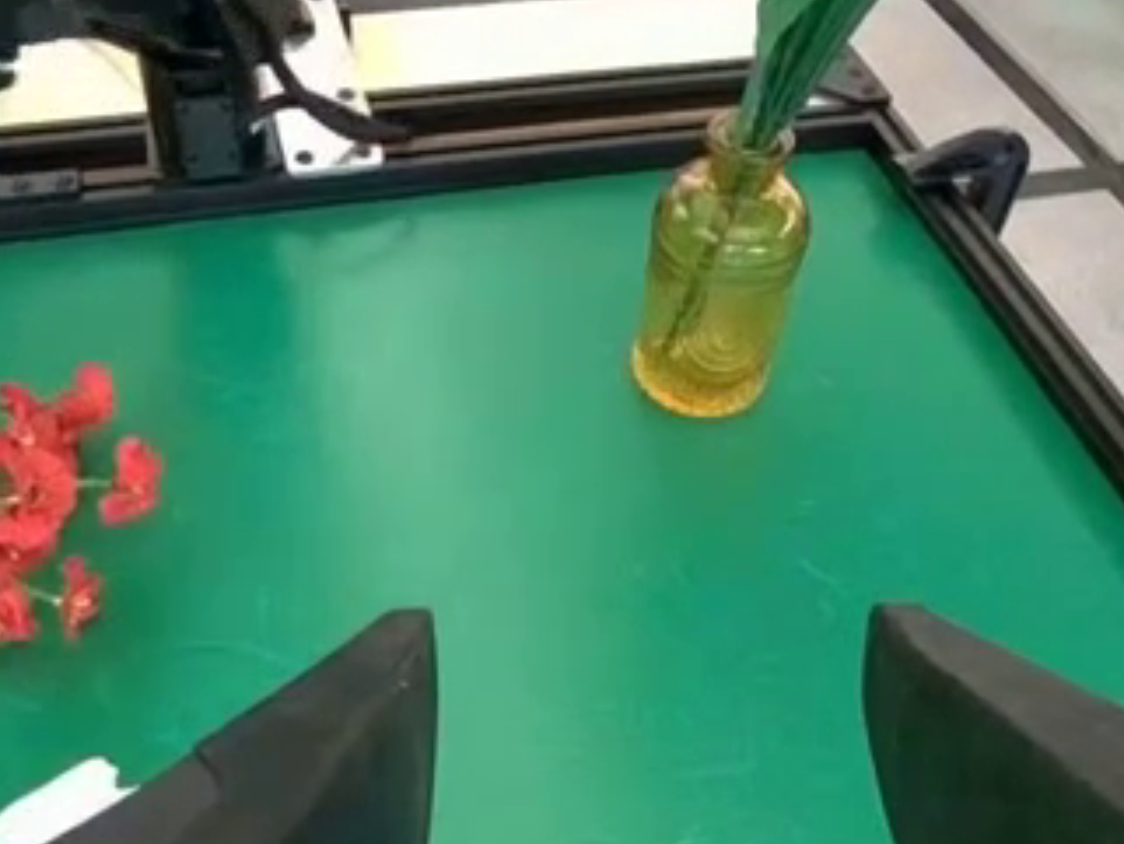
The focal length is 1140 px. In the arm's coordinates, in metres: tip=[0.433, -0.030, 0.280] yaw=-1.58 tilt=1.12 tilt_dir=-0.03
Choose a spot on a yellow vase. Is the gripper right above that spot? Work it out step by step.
Yellow vase: at (716, 299)
Spot straight below the gripper: below the image
Error right in the image ≈ 0.074 m
Error up in the image ≈ 0.319 m
Image right, in the arm's axes = (cos(yaw), sin(yaw)) = (cos(-1.58), sin(-1.58)) = (-0.009, -1.000)
Image up, in the arm's axes = (-sin(yaw), cos(yaw)) = (1.000, -0.009)
Move = error right · image right + error up · image up = 0.074 · (-0.009, -1.000) + 0.319 · (1.000, -0.009) = (0.318, -0.077) m
Goal = tip + move = (0.433, -0.030) + (0.318, -0.077) = (0.751, -0.107) m
Distance to move = √(0.318² + (-0.077)²) = 0.327 m
Lined up (within 0.02 m)? 0.327 ≥ 0.02, so no
